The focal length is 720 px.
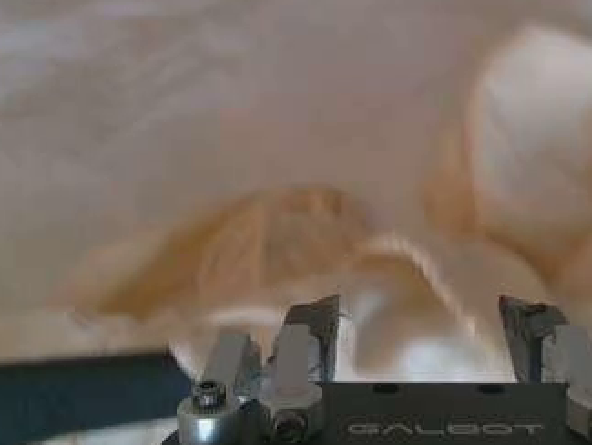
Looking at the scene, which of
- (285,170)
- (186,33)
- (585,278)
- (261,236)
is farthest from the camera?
(186,33)

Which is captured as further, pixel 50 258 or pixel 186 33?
pixel 186 33

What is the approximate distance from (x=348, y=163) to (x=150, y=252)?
0.420ft

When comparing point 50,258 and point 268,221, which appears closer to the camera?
point 268,221

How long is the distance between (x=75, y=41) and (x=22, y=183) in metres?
0.16

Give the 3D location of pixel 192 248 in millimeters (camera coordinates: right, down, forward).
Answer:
(-60, 15, 435)

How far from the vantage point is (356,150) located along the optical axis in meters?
0.44

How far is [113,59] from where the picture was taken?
61.3 centimetres

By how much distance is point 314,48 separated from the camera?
511mm

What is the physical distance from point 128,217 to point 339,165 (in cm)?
15.0

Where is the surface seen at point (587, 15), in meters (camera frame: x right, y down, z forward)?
(0.177, -0.126, 0.409)

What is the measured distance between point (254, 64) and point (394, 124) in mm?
141

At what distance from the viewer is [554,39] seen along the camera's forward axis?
1.167 feet

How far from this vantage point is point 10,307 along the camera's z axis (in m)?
0.49

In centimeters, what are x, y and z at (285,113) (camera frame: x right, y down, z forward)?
(-0.7, -7.4, 48.7)

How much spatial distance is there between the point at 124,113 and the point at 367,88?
19.9cm

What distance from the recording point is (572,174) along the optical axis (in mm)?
338

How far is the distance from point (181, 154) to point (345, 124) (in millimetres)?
122

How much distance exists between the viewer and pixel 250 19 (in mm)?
566

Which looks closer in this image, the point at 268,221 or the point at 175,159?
the point at 268,221

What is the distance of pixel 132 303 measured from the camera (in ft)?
1.38

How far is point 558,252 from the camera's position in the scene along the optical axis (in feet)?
1.05

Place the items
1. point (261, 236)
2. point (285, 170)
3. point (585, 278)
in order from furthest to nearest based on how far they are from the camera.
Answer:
point (285, 170) > point (261, 236) > point (585, 278)
